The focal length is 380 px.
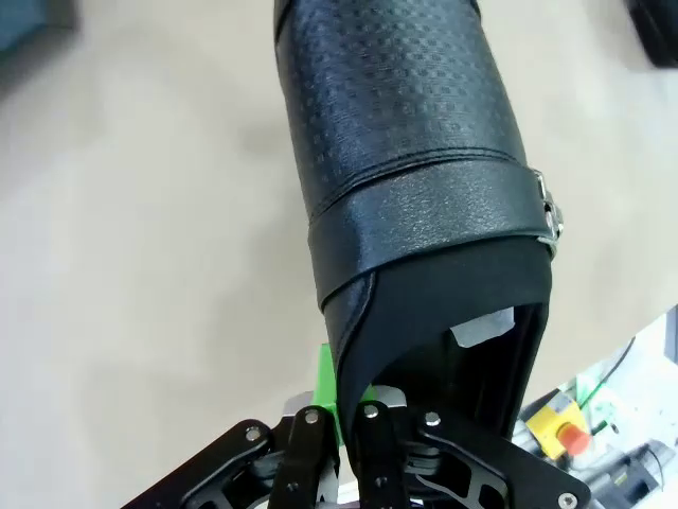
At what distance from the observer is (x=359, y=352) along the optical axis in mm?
93

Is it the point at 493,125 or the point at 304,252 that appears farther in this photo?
the point at 304,252

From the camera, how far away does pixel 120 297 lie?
0.783 feet

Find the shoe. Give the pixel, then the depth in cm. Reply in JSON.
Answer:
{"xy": [408, 159], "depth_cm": 8.9}

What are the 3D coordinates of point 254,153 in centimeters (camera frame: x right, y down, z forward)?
(-5.4, -6.8, 23.3)

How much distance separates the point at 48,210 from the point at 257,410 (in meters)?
0.22

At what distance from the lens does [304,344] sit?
268 mm

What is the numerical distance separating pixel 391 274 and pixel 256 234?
0.17 m

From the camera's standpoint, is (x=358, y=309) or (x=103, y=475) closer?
(x=358, y=309)

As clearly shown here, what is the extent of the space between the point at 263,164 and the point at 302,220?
1.73 inches

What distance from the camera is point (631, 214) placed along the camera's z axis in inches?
11.69

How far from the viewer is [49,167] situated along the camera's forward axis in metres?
0.21

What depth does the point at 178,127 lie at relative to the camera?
220 millimetres

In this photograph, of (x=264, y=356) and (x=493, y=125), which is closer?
(x=493, y=125)

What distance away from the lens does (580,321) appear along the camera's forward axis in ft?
1.02

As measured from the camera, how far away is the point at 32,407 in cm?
24.1

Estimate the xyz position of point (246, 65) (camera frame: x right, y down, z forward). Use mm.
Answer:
(-59, -124, 218)

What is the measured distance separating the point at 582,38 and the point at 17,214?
480mm
